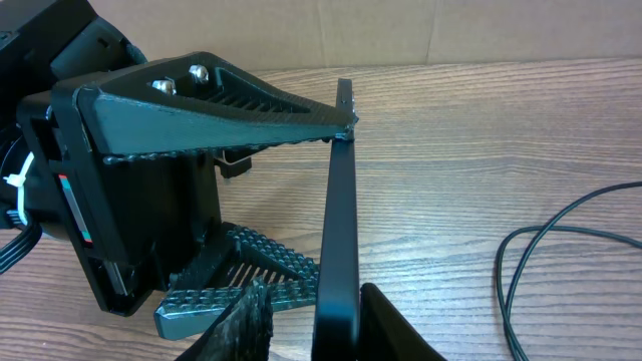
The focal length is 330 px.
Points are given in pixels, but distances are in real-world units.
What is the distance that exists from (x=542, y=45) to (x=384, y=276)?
0.364m

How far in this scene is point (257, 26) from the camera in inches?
17.16

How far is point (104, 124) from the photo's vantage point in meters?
0.094

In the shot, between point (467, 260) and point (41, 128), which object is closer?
point (41, 128)

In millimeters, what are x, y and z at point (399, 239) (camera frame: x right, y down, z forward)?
(90, 66, 356)

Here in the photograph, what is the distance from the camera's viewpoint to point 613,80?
404 mm

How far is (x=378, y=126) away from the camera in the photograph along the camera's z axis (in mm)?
425

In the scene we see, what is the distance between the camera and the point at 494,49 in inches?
16.98

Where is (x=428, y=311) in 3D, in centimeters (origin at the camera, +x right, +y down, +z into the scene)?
(10.9, 13.0, 31.9)

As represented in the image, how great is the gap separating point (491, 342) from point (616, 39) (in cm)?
40.2

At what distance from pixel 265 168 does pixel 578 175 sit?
1.191 ft

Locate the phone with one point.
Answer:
(341, 202)

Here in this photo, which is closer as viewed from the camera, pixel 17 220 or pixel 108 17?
pixel 17 220

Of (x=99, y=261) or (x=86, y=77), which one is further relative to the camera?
(x=99, y=261)

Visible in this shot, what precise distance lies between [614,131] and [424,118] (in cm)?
21.2

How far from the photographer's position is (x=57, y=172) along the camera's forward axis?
0.347 feet

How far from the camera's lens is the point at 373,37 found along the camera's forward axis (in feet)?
1.422

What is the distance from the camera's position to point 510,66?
0.437 m
